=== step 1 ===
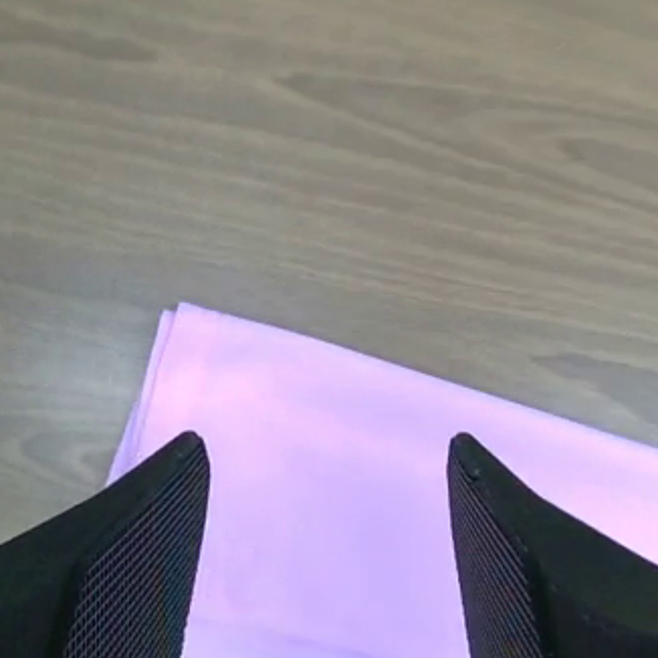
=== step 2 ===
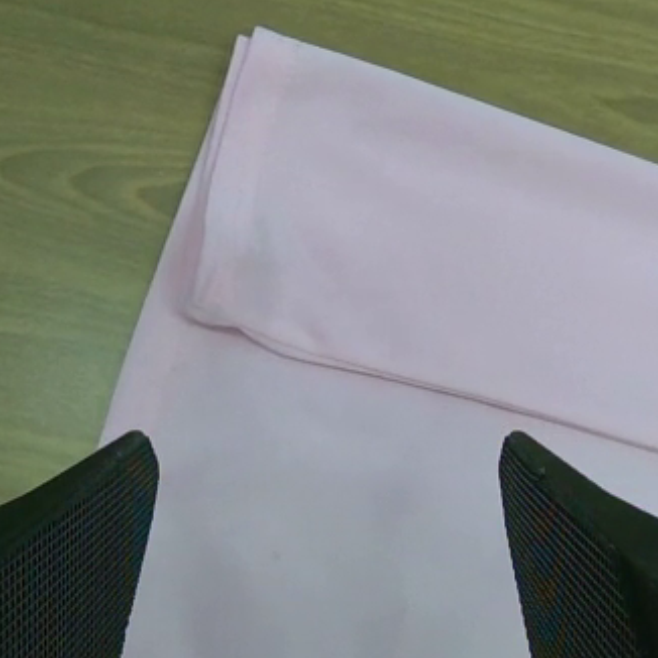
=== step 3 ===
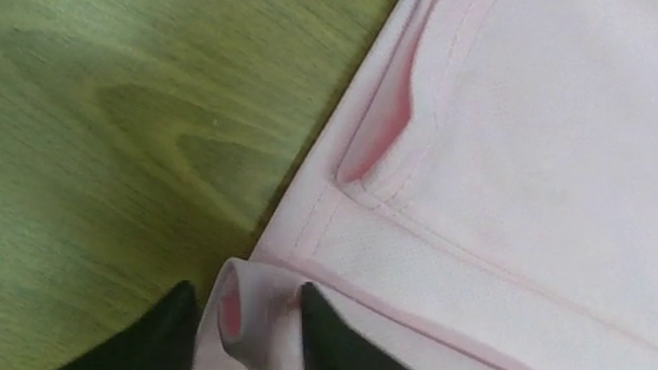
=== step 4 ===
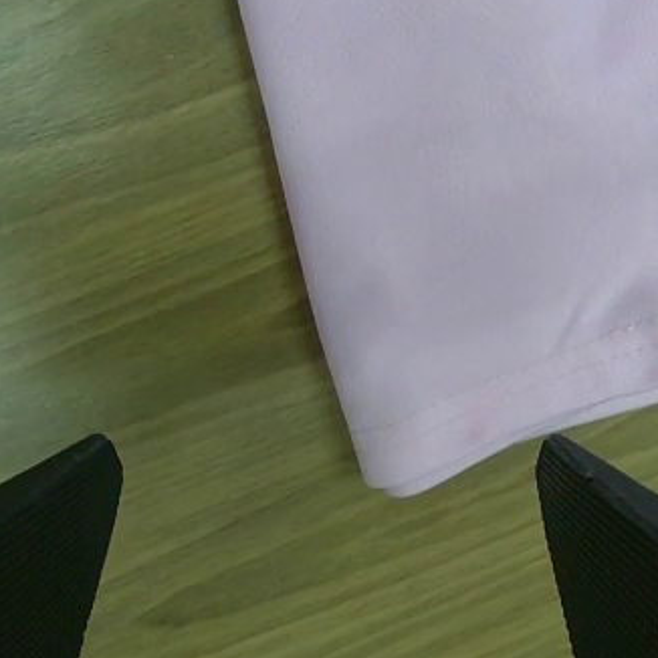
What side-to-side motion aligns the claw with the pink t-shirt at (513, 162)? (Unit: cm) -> Right: 4.3 centimeters
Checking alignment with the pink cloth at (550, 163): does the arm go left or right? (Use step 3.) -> Right
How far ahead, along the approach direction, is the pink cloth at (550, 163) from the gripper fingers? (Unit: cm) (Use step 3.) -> ~4.4 centimeters
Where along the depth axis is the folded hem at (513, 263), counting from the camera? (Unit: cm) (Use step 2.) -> ~29.7 centimeters
